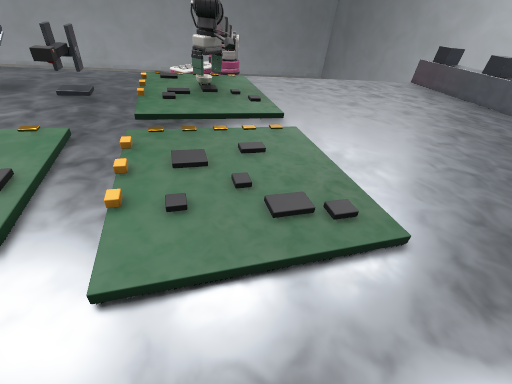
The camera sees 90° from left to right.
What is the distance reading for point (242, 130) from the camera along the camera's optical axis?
66.6 cm

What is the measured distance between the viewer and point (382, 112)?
3.250ft

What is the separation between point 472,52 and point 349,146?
3482 mm

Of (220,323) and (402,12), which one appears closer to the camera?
(220,323)

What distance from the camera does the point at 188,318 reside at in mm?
277

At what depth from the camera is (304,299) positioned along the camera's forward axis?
12.14 inches

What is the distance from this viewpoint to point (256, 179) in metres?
0.481

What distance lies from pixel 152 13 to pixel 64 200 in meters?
5.180

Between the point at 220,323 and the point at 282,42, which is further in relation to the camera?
the point at 282,42

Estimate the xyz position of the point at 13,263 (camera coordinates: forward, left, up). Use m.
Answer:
(0.310, 0.293, -0.087)

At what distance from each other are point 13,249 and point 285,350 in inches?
14.02

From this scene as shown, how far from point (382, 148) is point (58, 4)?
5.461 metres

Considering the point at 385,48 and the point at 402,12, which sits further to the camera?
the point at 385,48

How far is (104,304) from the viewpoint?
0.919ft

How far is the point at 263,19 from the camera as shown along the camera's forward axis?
4869 mm

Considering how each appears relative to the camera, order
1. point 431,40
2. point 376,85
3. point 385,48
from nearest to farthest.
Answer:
1. point 376,85
2. point 431,40
3. point 385,48

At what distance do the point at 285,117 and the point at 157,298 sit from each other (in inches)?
27.02

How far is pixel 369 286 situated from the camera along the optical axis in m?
0.333

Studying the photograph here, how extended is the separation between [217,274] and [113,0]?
5.433 metres

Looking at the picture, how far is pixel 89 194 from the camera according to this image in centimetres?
42.7

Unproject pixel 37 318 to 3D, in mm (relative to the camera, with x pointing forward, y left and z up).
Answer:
(262, 223, -129)

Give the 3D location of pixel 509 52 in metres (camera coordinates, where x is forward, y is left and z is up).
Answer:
(2.616, -2.591, 1.426)

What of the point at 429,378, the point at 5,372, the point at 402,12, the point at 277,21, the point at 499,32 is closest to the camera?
the point at 5,372
